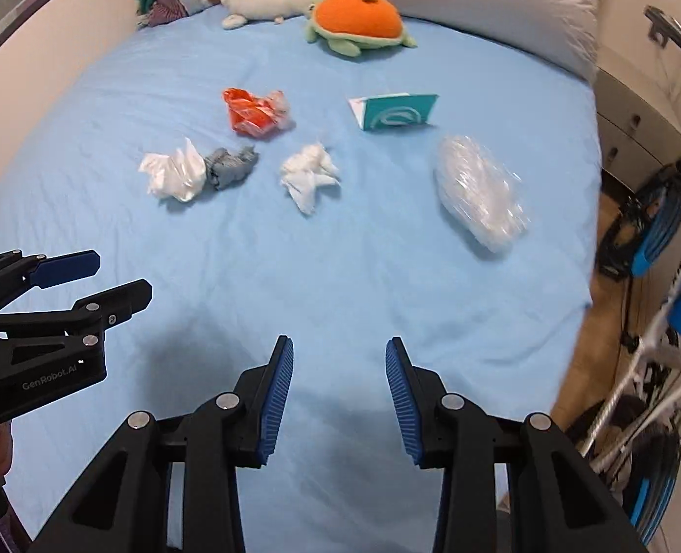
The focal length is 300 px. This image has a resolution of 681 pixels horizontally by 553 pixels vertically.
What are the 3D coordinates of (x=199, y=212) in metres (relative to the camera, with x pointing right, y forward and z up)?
(-0.164, 0.320, 0.075)

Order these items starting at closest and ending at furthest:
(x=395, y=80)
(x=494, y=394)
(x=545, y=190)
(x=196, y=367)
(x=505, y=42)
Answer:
(x=494, y=394) → (x=196, y=367) → (x=545, y=190) → (x=395, y=80) → (x=505, y=42)

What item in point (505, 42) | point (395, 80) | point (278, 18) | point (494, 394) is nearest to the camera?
point (494, 394)

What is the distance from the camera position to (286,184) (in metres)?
0.294

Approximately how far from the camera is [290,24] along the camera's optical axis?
1.659 ft

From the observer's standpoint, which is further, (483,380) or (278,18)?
(278,18)

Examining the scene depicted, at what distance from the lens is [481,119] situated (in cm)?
34.3

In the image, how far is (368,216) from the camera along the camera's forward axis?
299mm

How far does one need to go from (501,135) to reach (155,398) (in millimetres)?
515

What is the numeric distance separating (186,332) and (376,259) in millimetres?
201

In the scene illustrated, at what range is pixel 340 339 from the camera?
0.841ft

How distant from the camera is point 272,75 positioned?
419 mm

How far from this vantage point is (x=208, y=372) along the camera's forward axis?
254 millimetres

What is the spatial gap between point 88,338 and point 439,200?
1.025 feet

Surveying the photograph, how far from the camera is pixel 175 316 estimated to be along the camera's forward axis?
0.907ft

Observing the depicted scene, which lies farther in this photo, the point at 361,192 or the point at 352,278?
the point at 361,192

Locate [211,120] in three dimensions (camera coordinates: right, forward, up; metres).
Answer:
(-0.198, 0.387, 0.239)

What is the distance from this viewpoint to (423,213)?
29.5cm

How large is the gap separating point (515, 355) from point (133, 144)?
618 mm

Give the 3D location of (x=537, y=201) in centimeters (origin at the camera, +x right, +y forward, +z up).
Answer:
(22.9, 28.9, 8.5)

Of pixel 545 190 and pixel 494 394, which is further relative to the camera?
pixel 545 190

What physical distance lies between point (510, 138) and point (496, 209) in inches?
6.91

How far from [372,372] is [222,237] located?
0.673 ft
